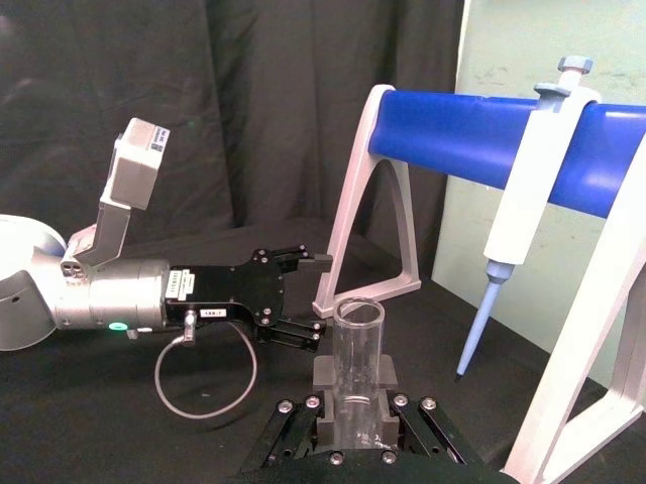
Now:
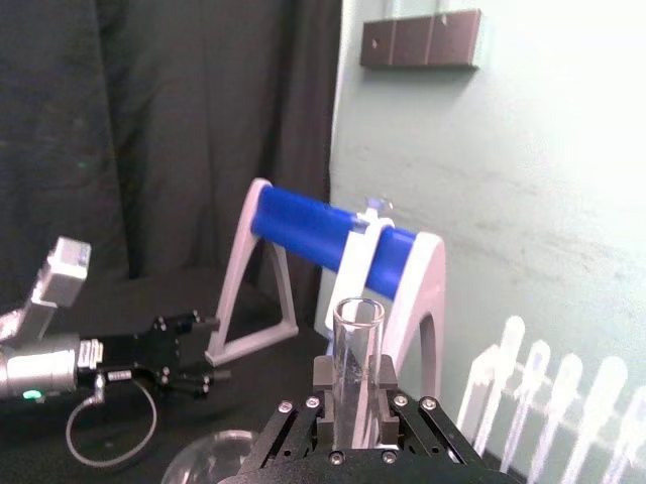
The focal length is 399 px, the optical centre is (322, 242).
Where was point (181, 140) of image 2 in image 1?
[284, 70]
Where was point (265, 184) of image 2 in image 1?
[387, 89]
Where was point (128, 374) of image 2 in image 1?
[223, 313]
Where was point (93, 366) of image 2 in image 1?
[182, 298]
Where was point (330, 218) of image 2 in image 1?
[488, 110]
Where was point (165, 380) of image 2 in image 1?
[265, 322]
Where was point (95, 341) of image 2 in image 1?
[186, 271]
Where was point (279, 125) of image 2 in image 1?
[394, 49]
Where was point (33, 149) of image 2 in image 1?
[136, 82]
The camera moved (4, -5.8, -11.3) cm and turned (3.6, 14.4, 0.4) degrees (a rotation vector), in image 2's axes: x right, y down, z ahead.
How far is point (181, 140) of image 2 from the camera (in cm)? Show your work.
In image 1: (284, 70)
Lens distortion: small
With the camera's turn undone = (284, 70) rotated by (-3.6, -14.4, -0.4) degrees = (179, 91)
Disparity in y = 91 - 140 = -49 px
Pixels from centre = 91 - 242 = -151 px
Depth = (focal length * move down - pixels from centre * move ahead) / disparity = (399 * (-5.8) - (-151) * (-11.3)) / (-49) = (-2314.2 - 1706.3) / (-49) = -4020.5 / (-49) = 82.1 cm
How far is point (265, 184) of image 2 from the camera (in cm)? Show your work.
In image 1: (387, 89)
Lens distortion: small
With the camera's turn undone = (387, 89) rotated by (-3.6, -14.4, -0.4) degrees = (285, 118)
Disparity in y = 118 - 184 = -66 px
Pixels from centre = 118 - 242 = -124 px
Depth = (focal length * move down - pixels from centre * move ahead) / disparity = (399 * (-5.8) - (-124) * (-11.3)) / (-66) = (-2314.2 - 1401.2) / (-66) = -3715.4 / (-66) = 56.3 cm
